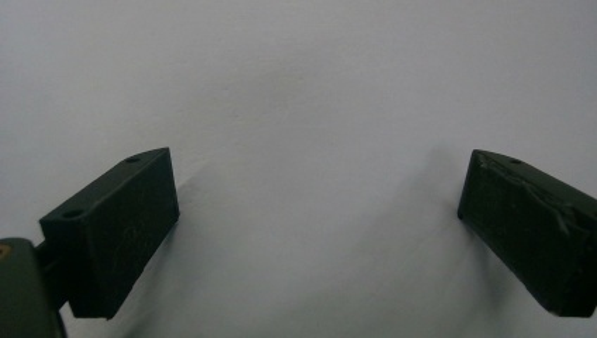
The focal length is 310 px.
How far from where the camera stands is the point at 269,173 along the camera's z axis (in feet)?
0.349

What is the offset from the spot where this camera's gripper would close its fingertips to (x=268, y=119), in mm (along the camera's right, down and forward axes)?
(-21, -21, 4)

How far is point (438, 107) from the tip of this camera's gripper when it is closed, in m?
0.052

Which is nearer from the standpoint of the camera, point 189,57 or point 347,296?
point 347,296

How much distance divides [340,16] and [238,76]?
5.6 centimetres

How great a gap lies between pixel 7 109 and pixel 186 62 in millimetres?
68

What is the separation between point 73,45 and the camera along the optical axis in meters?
0.129

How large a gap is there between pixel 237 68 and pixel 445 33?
9.3cm

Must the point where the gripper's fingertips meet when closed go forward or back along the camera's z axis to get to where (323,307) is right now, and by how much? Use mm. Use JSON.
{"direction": "back", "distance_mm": 23}

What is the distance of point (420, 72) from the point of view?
12.6 cm

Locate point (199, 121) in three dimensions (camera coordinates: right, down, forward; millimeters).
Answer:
(-37, -18, 114)

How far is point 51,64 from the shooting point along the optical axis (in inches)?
4.90

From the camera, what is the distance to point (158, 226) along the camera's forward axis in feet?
0.263

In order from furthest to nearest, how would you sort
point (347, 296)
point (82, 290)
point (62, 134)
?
point (62, 134)
point (347, 296)
point (82, 290)

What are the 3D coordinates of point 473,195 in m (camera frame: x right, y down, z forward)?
(0.047, 0.007, 0.082)

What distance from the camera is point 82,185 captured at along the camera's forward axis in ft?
0.339

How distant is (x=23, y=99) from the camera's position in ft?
0.384

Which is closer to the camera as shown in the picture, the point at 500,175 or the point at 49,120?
the point at 500,175

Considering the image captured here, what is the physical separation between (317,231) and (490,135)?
0.248 feet

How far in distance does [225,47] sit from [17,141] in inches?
3.33

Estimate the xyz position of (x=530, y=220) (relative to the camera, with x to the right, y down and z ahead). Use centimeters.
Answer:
(4.9, 1.1, 6.4)

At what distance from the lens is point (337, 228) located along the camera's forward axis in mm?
99

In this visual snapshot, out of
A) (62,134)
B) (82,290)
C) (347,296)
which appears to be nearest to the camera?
(82,290)

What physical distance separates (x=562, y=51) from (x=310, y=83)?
11.2cm

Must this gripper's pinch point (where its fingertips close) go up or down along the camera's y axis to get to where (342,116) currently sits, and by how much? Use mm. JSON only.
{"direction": "up", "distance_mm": 22}

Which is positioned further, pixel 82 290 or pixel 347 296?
pixel 347 296

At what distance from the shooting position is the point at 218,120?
11.5cm
